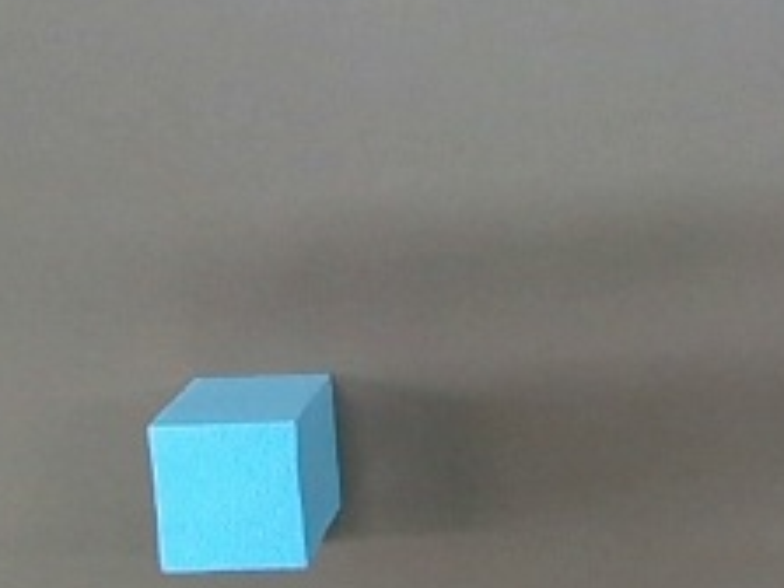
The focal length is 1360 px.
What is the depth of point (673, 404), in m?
0.57
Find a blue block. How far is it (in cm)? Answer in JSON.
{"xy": [243, 446], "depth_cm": 51.9}
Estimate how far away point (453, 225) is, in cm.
56.8
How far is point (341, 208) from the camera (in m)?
0.57
